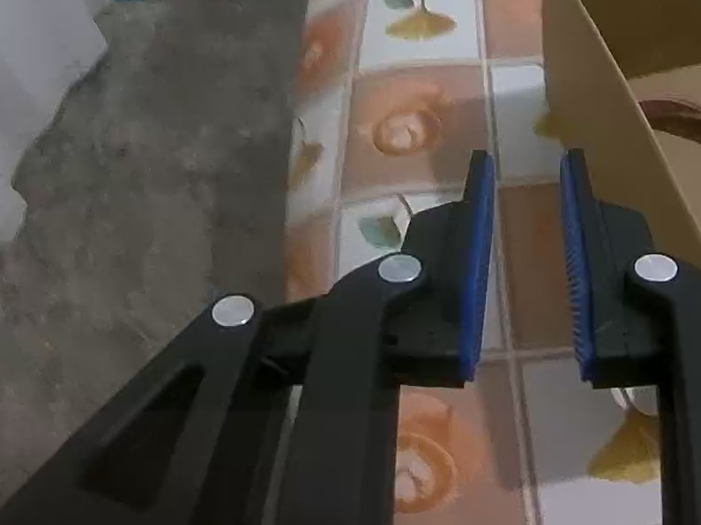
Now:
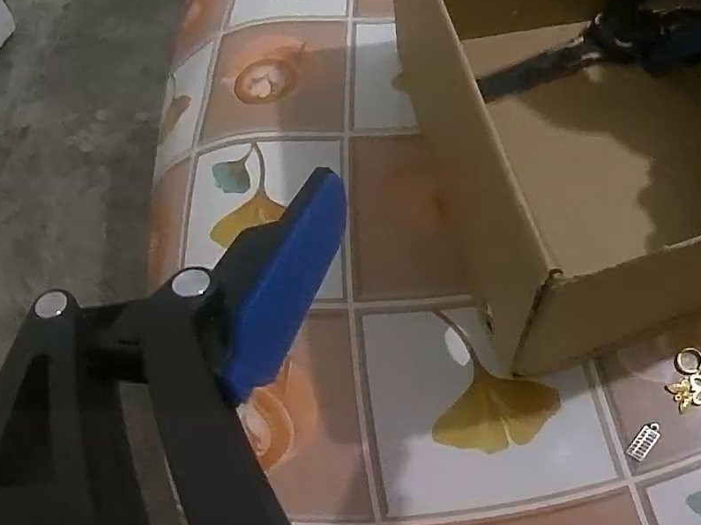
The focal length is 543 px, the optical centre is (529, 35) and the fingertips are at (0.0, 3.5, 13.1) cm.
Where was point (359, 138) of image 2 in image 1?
[507, 189]
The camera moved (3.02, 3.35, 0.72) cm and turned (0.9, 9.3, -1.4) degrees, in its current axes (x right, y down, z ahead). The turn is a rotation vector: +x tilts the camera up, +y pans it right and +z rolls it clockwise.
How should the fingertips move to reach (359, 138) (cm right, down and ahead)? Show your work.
Same point in image 1: (507, 189)
Lens distortion: small
Without the rotation = (507, 189) rotated by (-0.9, -9.3, 1.4) degrees = (413, 200)
Shift in y = 200 - 138 = 62 px
Pixels from centre = 200 - 35 = 165 px
Depth = (focal length · move down - pixels from centre · move ahead) / shift = (543 · 3.35 - 165 · 0.72) / 62 = (1819.05 - 118.8) / 62 = 1700.25 / 62 = 27.4 cm
Right of the camera ≈ -9.0 cm
Down from the camera ≈ 5.5 cm
Offset = (right, down, depth) - fingertips = (-9.0, 5.5, 27.4) - (0.0, 3.5, 13.1) = (-9.0, 2.0, 14.3) cm
Between the fingers? no
